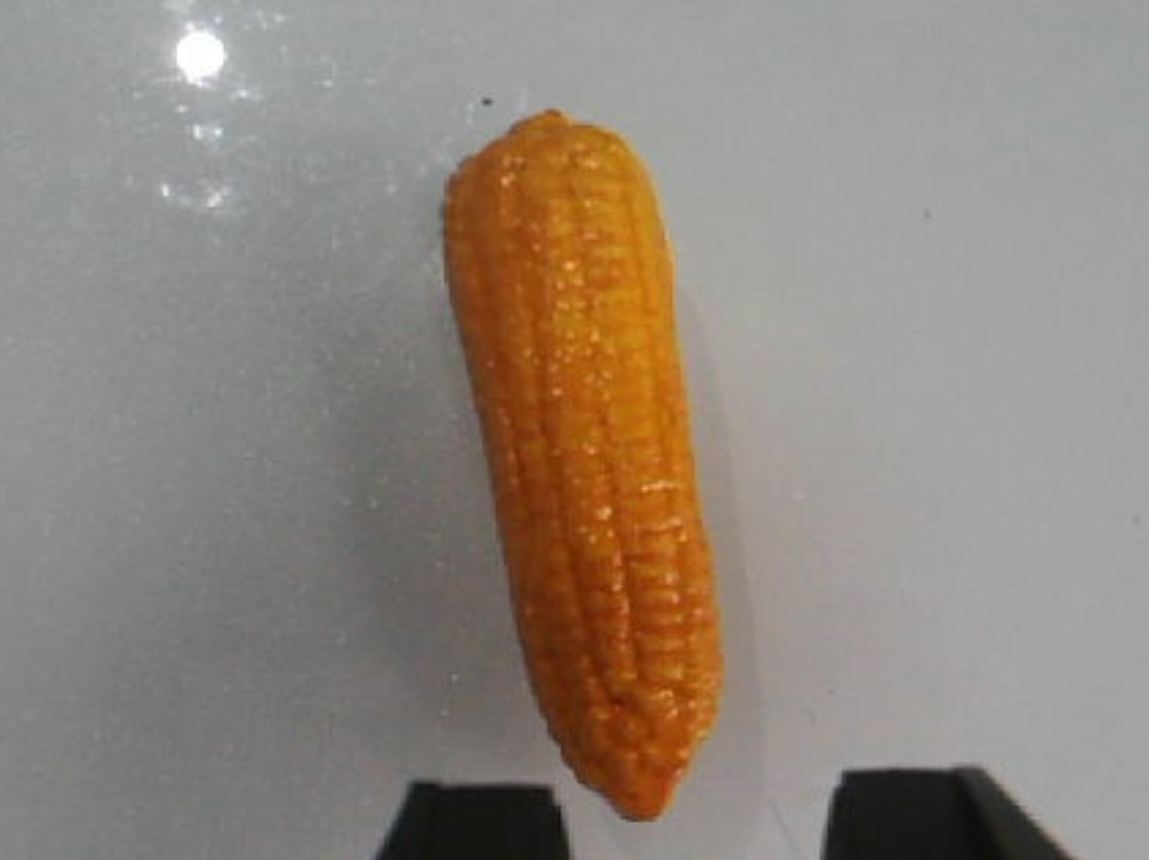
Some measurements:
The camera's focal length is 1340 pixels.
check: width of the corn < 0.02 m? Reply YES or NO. NO
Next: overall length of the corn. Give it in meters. 0.133 m
